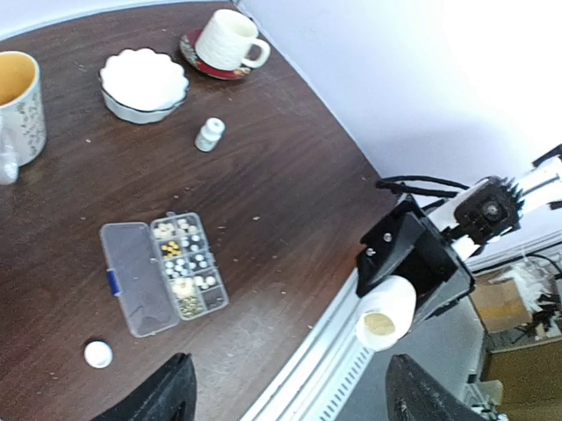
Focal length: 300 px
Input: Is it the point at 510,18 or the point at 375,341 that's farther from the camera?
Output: the point at 510,18
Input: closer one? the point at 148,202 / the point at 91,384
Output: the point at 91,384
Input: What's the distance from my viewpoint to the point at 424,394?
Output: roughly 2.5 in
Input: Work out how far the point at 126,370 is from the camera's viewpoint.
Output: roughly 10.5 in
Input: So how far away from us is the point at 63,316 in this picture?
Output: roughly 9.8 in
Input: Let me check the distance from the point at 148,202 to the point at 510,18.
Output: roughly 28.7 in
